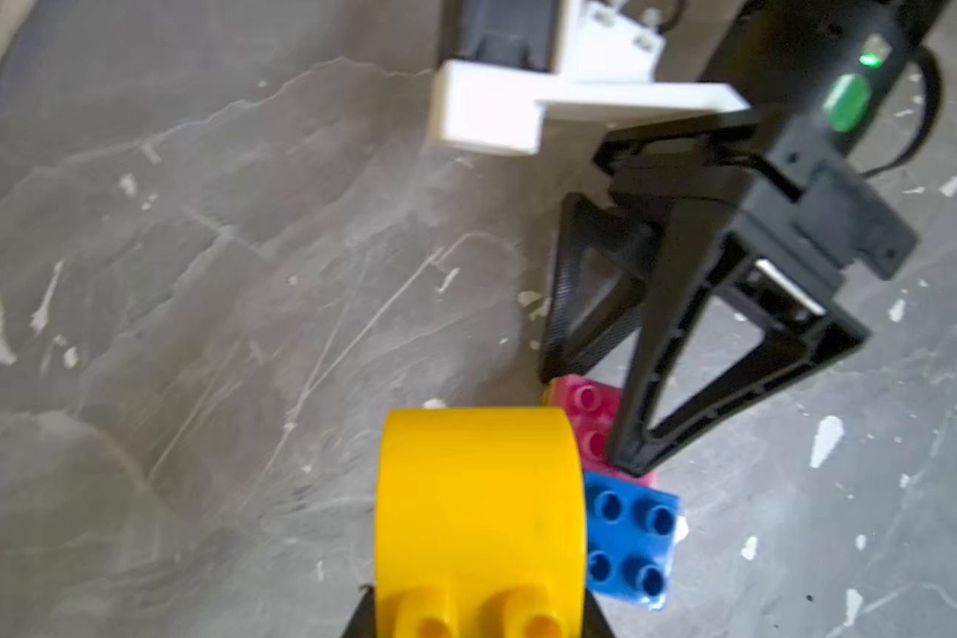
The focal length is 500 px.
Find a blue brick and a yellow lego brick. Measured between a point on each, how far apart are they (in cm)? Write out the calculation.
Blue brick: pixel (633, 515), depth: about 15.2 cm
Yellow lego brick: pixel (479, 519), depth: about 7.4 cm
Difference in the image plane: about 5.5 cm
Depth difference = 15.2 - 7.4 = 7.8 cm
Straight-line distance = sqrt(difference in the image plane^2 + depth difference^2) = sqrt(5.5^2 + 7.8^2) = 9.5 cm
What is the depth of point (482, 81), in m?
0.141
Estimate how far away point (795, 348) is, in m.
0.152
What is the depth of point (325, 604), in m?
0.207
